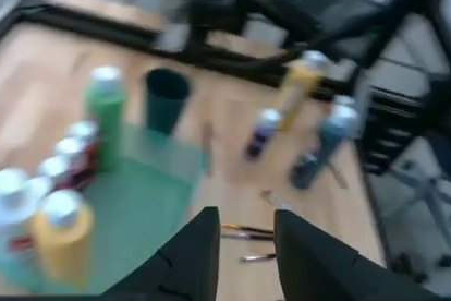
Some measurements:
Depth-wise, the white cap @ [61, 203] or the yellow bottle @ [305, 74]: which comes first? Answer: Should be the white cap.
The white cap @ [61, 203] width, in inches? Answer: Around 1.2 in across.
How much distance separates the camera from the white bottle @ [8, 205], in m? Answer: About 0.298 m.
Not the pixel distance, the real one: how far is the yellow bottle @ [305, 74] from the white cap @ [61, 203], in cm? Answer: 46.6 cm
